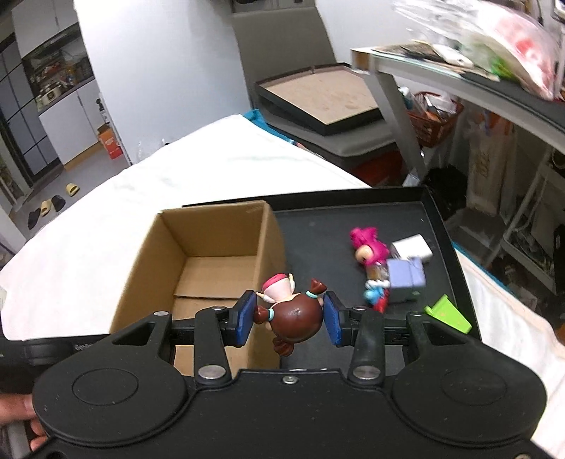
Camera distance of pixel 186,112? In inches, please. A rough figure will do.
54 inches
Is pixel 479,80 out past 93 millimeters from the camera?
yep
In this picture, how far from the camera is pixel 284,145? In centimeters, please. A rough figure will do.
53 centimeters
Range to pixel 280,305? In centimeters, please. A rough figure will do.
12 centimeters
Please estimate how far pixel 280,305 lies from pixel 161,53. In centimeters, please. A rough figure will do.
156 centimeters
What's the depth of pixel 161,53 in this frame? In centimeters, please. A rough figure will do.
107 centimeters
